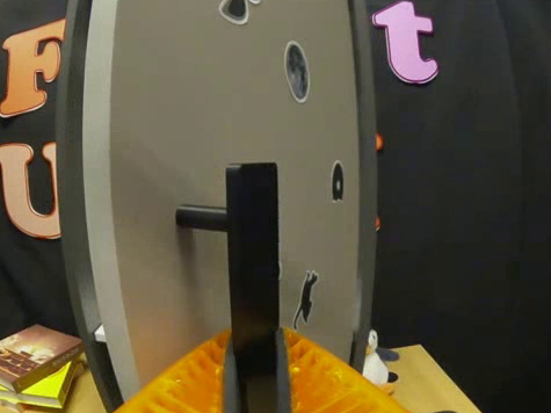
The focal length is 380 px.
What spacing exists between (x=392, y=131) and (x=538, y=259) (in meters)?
0.636

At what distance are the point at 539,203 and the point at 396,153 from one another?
495mm

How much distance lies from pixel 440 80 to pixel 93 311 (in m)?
0.987

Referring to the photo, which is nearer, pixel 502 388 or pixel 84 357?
pixel 84 357

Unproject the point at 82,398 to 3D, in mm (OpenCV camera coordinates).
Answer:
(-396, 478, 630)

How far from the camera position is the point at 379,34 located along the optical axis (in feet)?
2.914

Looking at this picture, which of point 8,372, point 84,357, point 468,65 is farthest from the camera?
point 468,65

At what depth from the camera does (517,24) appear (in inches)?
34.53

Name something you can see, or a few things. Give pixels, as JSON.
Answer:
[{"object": "black upright bar handle", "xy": [252, 287]}, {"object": "grey flat-panel shoe cabinet door", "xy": [204, 124]}]

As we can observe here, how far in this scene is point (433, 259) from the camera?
3.133 ft

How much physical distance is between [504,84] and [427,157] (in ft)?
1.199

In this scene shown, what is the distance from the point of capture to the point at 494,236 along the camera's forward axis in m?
0.949

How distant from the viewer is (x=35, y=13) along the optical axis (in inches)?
32.70

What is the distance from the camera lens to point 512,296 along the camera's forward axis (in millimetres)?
965

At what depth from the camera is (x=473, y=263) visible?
95.8 cm

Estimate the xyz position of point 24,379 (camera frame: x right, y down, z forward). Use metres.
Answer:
(-0.475, 0.403, 0.543)

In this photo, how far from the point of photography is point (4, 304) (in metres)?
0.898

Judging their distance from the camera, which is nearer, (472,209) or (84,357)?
(84,357)
